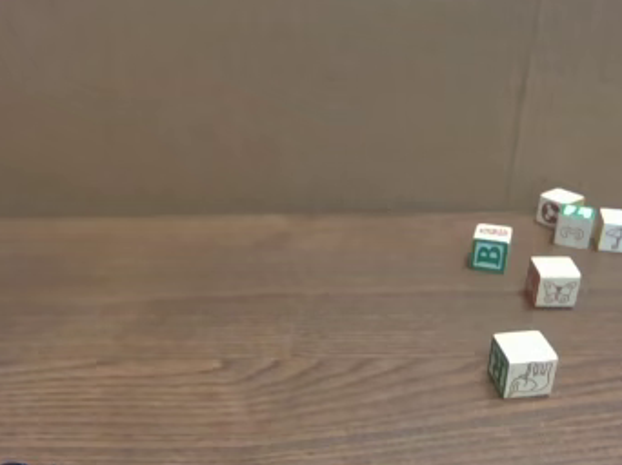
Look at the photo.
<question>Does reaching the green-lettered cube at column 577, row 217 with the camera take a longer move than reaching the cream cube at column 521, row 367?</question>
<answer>Yes</answer>
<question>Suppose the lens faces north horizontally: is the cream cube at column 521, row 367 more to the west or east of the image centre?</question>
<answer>East</answer>
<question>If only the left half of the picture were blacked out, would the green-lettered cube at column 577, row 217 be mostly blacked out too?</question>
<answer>No</answer>
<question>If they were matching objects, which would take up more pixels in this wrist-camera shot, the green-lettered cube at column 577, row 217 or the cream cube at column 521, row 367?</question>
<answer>The cream cube</answer>
